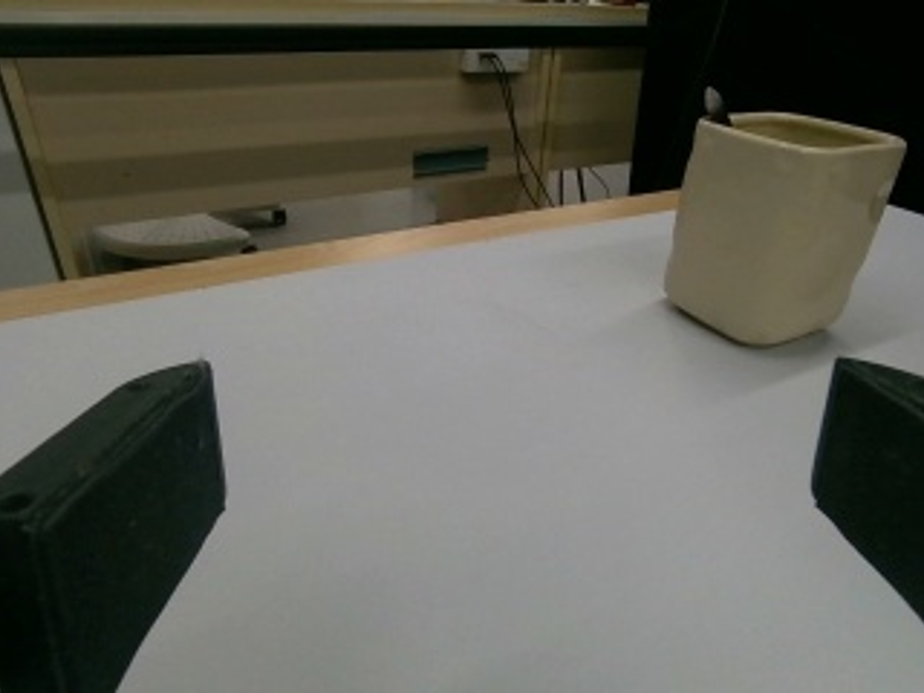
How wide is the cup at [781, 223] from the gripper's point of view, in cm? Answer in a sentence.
From the image, the width of the cup at [781, 223] is estimated at 9.8 cm.
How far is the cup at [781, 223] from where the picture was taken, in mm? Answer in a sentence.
The camera sees the cup at [781, 223] at a depth of 299 mm.
